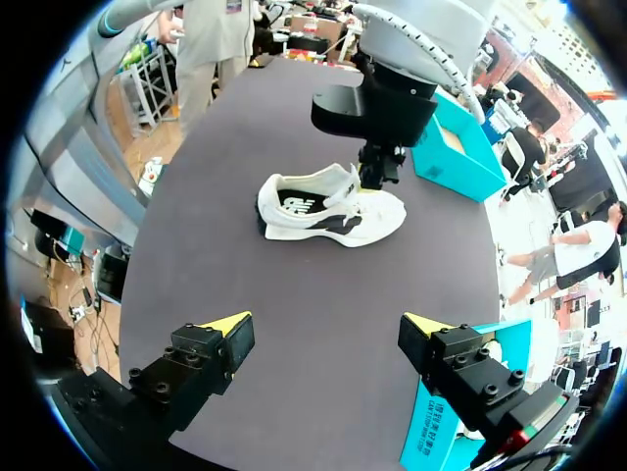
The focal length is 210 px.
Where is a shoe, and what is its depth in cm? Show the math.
Position in the image: (379, 213)
Edge pixels: (328, 237), (335, 163)
Span in the image = sqrt((335 - 328)^2 + (237 - 163)^2) = 74 px
Real span: about 13.0 cm
Distance = focal length * real span / span in the image = 210 * 13.0 / 74 = 36.9 cm
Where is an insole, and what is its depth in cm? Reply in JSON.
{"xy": [297, 201], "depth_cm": 36.2}
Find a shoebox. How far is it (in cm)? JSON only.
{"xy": [454, 154], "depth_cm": 41.6}
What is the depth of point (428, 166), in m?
0.48
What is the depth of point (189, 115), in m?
0.75
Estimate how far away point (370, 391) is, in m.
0.32
